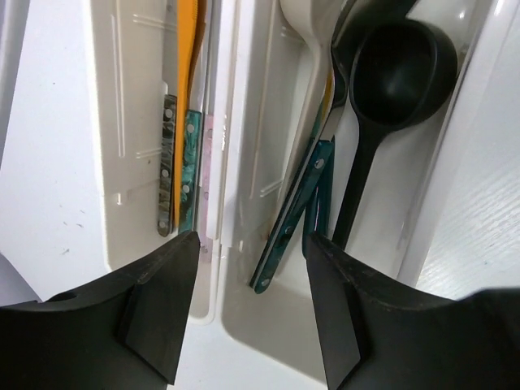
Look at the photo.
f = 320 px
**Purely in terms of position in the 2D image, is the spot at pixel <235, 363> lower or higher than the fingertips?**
lower

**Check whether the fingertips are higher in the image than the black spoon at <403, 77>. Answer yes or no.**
no

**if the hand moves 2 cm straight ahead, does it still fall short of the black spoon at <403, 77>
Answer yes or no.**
yes

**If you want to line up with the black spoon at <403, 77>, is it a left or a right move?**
right

